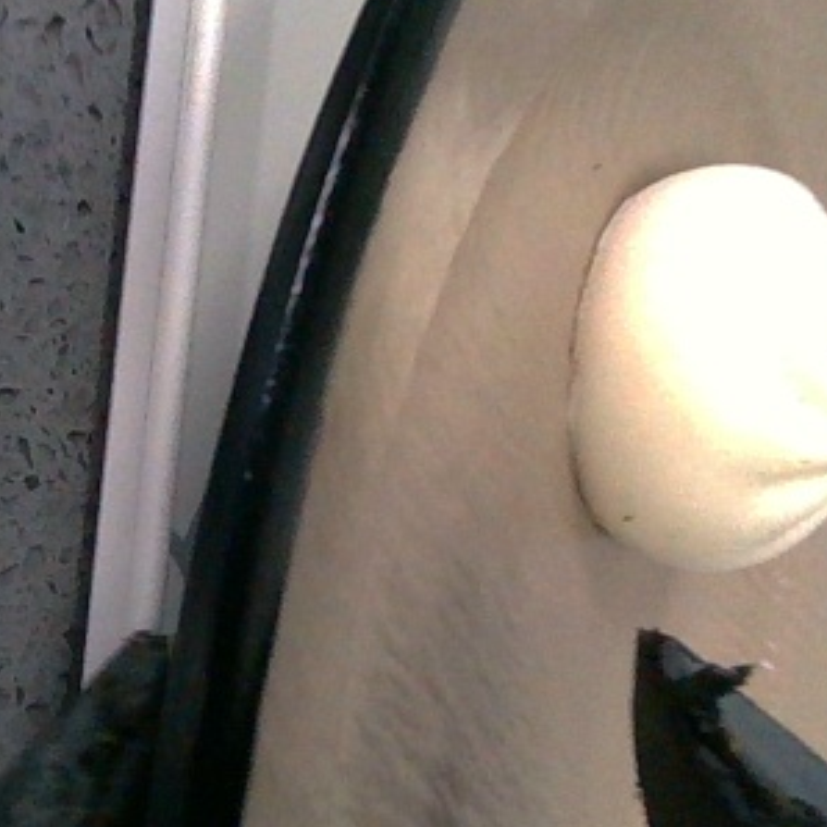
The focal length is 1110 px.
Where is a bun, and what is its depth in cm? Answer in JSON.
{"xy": [736, 364], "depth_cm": 13.7}
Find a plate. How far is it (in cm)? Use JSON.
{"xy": [514, 437], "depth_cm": 13.7}
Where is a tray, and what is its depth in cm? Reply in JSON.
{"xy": [240, 156], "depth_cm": 12.1}
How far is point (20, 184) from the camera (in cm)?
10.7
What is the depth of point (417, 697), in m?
0.123
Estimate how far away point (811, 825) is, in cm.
7.2
